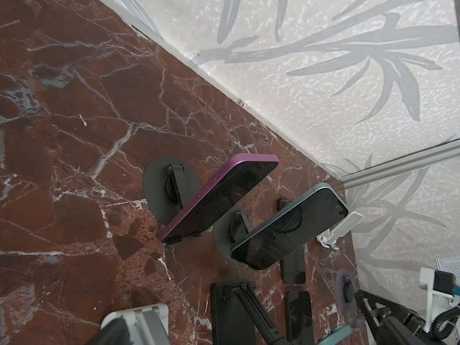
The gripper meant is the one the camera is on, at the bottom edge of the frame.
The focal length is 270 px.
Only counting the approach direction, the black stand at (x=171, y=184) is forward of the fingertip plane by 23.6 centimetres.
Between the purple-edged phone at (x=245, y=169) and the dark phone at (x=317, y=210), my fingertips are closest to the purple-edged phone.
With the gripper as reference, the black stand at (x=171, y=184) sits to the left.
